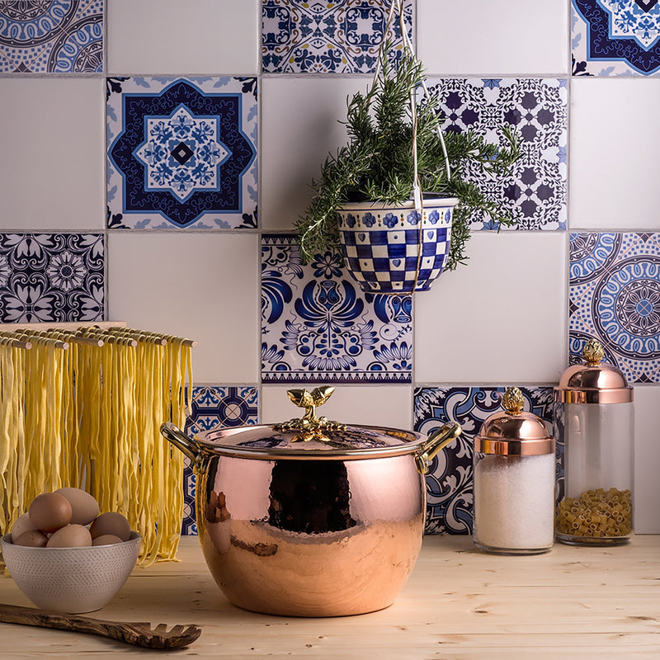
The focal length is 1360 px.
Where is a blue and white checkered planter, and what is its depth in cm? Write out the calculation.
Position in the image: (396, 243)
Endpoints: (341, 252), (450, 235)
Size in pixels = √((450 − 341)² + (252 − 235)²) = 110 px
Real size ≈ 13.6 cm
Depth = focal length × real size ÷ size in pixels = 1360 × 13.6 ÷ 110 = 168.1 cm
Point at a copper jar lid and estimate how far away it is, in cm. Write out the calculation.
Position in the image: (514, 431)
Endpoints: (482, 425), (553, 438)
Size in pixels = √((553 − 482)² + (438 − 425)²) = 72 px
Real size ≈ 8.9 cm
Depth = focal length × real size ÷ size in pixels = 1360 × 8.9 ÷ 72 = 168.1 cm
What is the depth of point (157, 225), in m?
1.770
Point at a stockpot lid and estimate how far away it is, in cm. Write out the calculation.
Position in the image: (310, 436)
Endpoints: (195, 436), (426, 437)
Size in pixels = √((426 − 195)² + (437 − 436)²) = 231 px
Real size ≈ 24.7 cm
Depth = focal length × real size ÷ size in pixels = 1360 × 24.7 ÷ 231 = 145.4 cm
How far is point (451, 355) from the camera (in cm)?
178.0
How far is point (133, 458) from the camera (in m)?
1.633
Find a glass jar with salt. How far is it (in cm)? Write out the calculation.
Position in the image: (514, 481)
Endpoints: (514, 387), (514, 553)
Size in pixels = 553 − 387 = 166 px
Real size ≈ 20.3 cm
Depth = focal length × real size ÷ size in pixels = 1360 × 20.3 ÷ 166 = 166.3 cm
